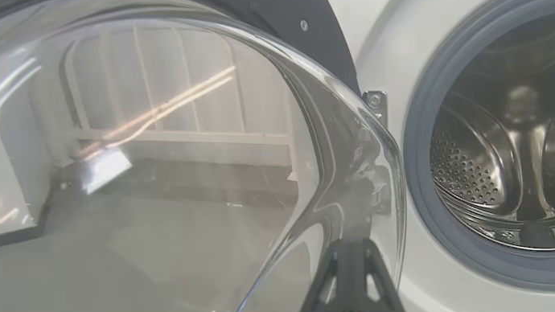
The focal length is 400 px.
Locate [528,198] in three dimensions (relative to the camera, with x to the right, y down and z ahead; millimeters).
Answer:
(453, 76, 649)

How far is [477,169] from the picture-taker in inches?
26.85

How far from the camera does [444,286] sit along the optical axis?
0.449m

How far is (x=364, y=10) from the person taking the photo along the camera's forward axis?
0.369 meters

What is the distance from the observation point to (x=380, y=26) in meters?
0.378

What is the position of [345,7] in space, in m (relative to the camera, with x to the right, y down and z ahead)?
(0.063, -0.139, 0.375)

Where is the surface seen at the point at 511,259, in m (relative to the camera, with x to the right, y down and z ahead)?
(0.273, 0.122, 0.421)

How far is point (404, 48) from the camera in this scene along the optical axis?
14.97 inches

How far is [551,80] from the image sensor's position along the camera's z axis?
1.866 feet

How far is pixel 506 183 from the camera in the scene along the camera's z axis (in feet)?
2.195

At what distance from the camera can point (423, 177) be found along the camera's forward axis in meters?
0.416

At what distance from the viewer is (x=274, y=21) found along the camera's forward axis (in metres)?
0.260
